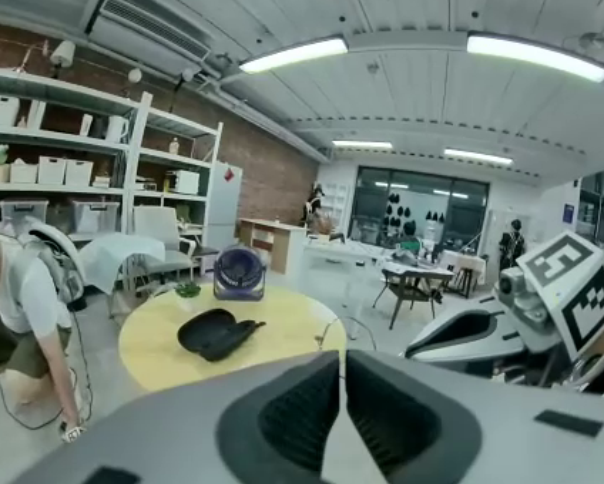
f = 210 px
Question: If I'm looking through this camera, how far away is the spot at pixel [492, 229] in centimeters? No need to be exact. Use a full sentence.
Answer: From the viewpoint of this photo, the spot at pixel [492, 229] is 360 centimeters away.

Question: How far apart, point to point, are the spot at pixel [416, 275] and the spot at pixel [314, 348] in centimeters? No need to be exact. Use a full sentence.
Answer: The distance of the spot at pixel [416, 275] from the spot at pixel [314, 348] is about 160 centimeters.

Question: Estimate the camera's range to the spot at pixel [452, 111]. Measure in centimeters. No need to be exact. Use a full sentence.
Answer: The camera is separated from the spot at pixel [452, 111] by 235 centimeters.

Question: If I'm looking through this camera, how far away is the spot at pixel [406, 148] in centimeters? No need to be exact. Use a full sentence.
Answer: From the viewpoint of this photo, the spot at pixel [406, 148] is 434 centimeters away.

